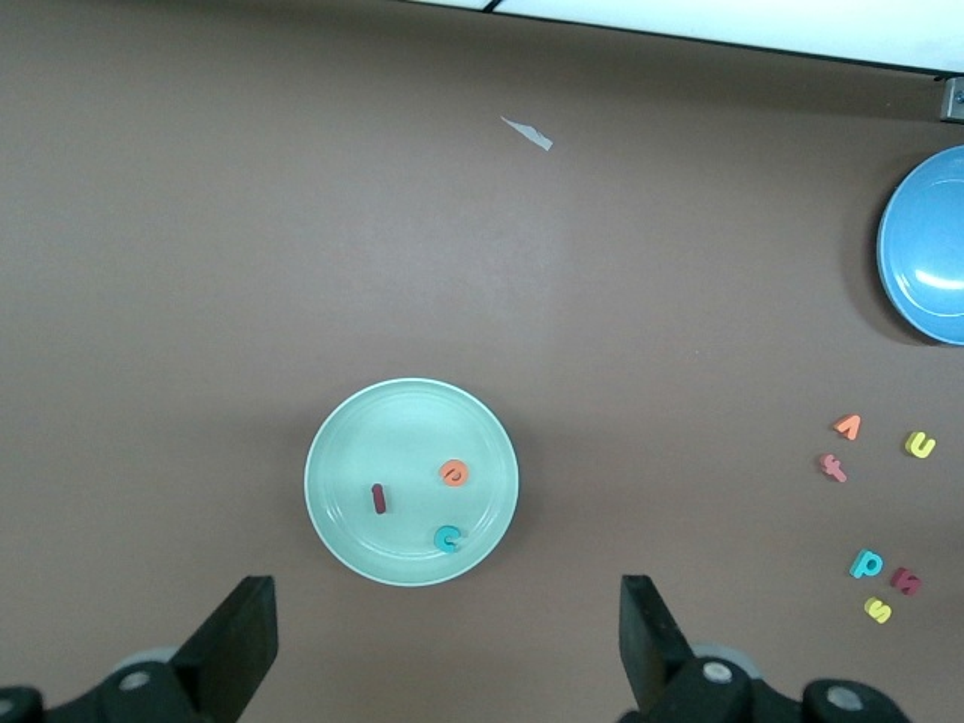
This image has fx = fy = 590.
<question>Quick one: lateral offset from the jaws to the pale mint-green round plate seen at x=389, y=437? Answer in a sentence.</question>
<answer>My estimate is 83 millimetres to the left.</answer>
<question>Along the gripper's forward direction, how far do the fingertips have left to the pale mint-green round plate? Tell me briefly.</question>
<answer>392 millimetres or so.</answer>
